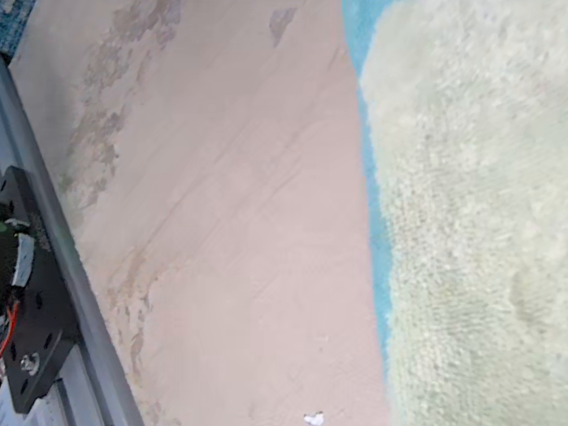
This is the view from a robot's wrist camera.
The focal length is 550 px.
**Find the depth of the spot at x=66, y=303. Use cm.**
Approximately 35.3 cm

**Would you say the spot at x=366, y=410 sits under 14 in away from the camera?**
Yes

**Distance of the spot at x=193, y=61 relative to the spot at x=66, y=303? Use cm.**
Approximately 15.4 cm

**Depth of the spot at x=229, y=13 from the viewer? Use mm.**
Approximately 307 mm

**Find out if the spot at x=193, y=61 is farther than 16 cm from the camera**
Yes

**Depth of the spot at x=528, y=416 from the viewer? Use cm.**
Approximately 10.8 cm

